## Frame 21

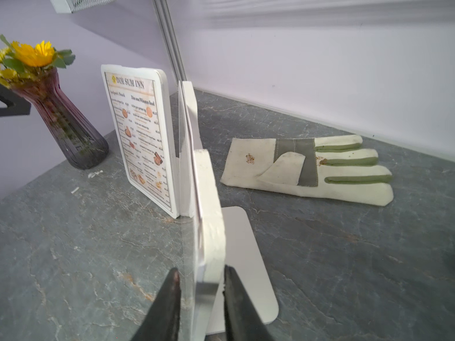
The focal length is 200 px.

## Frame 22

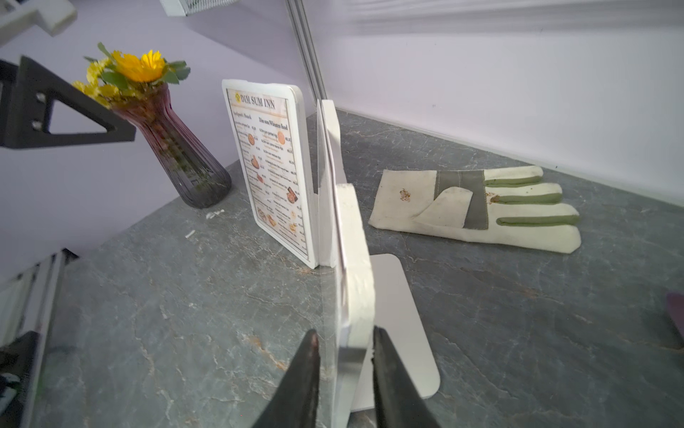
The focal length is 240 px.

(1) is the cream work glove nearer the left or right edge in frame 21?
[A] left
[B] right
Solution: B
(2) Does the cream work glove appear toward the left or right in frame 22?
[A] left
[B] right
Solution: B
